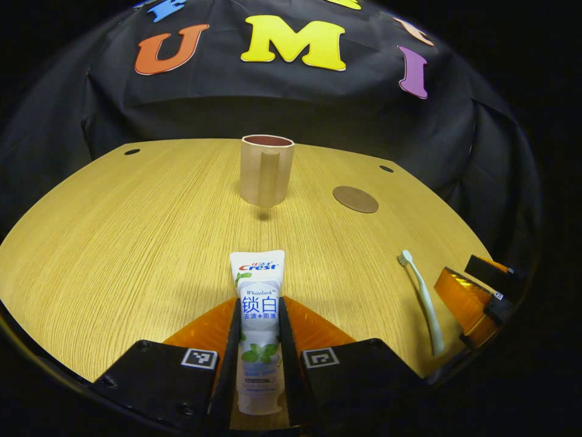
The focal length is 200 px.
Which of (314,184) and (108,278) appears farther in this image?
(314,184)

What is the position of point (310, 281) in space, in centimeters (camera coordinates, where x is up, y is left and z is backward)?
(-7.5, -2.2, -19.5)

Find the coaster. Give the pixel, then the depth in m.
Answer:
(355, 199), 0.356 m

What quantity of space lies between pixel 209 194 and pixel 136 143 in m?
0.521

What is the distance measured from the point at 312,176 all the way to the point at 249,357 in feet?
1.233

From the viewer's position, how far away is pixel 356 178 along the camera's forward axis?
0.441m

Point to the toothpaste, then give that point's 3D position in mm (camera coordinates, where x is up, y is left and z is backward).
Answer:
(259,314), at (-79, 21, -124)

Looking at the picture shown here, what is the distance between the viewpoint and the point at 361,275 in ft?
0.697

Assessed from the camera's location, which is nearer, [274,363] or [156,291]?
[274,363]

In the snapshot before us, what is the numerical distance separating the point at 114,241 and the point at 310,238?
0.258 meters

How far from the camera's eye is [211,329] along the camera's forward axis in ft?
0.295

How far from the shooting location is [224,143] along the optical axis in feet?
1.690

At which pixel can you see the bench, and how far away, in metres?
(130,243), 0.174 metres

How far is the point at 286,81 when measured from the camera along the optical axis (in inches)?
17.80

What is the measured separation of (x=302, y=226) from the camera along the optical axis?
0.264m

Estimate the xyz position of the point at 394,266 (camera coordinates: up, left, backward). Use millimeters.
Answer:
(-72, -146, -234)

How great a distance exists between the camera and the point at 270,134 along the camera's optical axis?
0.568m

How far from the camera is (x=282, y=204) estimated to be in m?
0.299

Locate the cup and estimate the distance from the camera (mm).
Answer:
(267, 171), 234 mm

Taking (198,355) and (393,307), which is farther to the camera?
(393,307)

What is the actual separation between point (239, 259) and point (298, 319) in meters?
0.086
